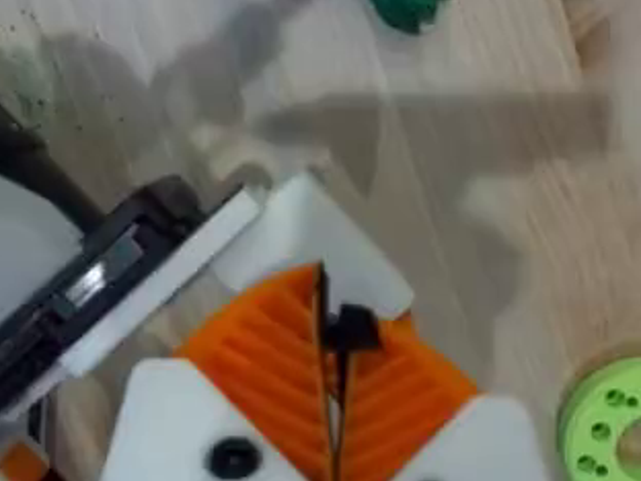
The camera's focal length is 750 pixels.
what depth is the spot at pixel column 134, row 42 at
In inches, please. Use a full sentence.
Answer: The distance from the camera to the spot at pixel column 134, row 42 is 15.0 inches.
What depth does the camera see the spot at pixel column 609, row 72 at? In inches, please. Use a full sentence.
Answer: The camera sees the spot at pixel column 609, row 72 at a depth of 14.6 inches.
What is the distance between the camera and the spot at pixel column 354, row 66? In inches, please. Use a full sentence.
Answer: The distance between the lens and the spot at pixel column 354, row 66 is 14.8 inches.
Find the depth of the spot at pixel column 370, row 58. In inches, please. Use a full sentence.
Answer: The image puts the spot at pixel column 370, row 58 at a depth of 14.8 inches.
